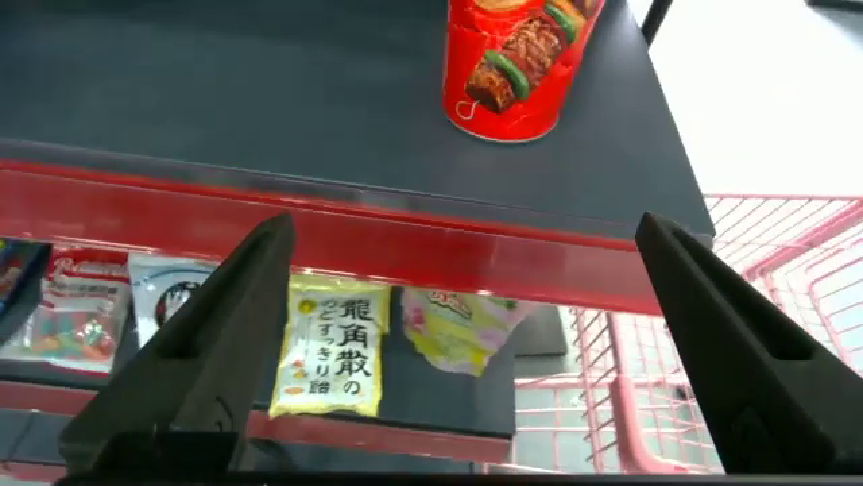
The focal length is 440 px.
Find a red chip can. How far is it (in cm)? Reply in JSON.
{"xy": [517, 39], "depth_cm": 19.8}
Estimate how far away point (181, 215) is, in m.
0.220
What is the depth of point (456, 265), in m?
0.228
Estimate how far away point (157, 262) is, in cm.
53.1
